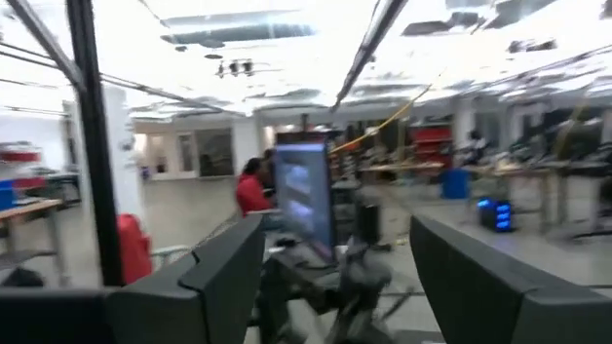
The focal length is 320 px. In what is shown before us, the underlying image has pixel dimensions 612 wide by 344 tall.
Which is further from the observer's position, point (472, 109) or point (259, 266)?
point (472, 109)

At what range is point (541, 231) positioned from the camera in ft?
14.25

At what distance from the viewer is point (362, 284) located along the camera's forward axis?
1.427 ft

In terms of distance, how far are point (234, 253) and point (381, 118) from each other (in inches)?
237.02

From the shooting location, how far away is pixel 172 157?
5.42 m

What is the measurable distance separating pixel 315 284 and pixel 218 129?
209.19 inches

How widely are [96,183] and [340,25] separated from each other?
3276 mm

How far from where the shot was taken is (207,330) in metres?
0.06

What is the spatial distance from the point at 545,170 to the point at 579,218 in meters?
1.00

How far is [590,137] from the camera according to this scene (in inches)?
151.20

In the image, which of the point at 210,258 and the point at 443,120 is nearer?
the point at 210,258

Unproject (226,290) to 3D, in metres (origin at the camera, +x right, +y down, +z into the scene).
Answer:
(-0.018, 0.027, 0.071)

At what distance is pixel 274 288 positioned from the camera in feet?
2.32

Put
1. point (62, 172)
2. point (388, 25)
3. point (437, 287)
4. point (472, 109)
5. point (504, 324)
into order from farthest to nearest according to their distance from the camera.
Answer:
point (472, 109)
point (62, 172)
point (388, 25)
point (437, 287)
point (504, 324)

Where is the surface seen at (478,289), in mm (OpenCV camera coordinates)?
(38, 26, 69)

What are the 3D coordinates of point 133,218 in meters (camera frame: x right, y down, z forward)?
(-1.034, 0.281, 1.897)

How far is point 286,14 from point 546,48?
415.6 cm

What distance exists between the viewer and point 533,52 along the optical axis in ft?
15.87

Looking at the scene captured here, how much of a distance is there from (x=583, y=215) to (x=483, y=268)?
601.9 cm

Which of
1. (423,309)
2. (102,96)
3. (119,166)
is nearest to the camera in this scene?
(102,96)

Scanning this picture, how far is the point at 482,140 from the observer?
5.60m

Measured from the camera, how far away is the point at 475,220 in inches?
194.52

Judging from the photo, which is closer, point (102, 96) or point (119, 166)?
point (102, 96)
